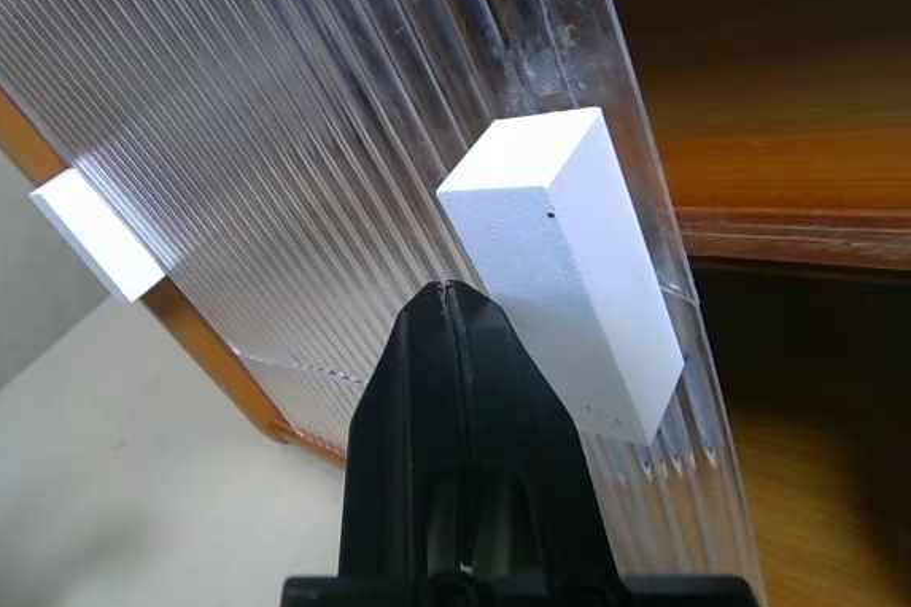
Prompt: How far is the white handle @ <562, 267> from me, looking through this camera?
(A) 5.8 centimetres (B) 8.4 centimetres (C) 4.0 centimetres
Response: B

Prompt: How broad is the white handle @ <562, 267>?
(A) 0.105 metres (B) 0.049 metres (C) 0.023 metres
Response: C

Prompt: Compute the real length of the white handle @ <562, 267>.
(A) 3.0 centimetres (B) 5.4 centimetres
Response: B

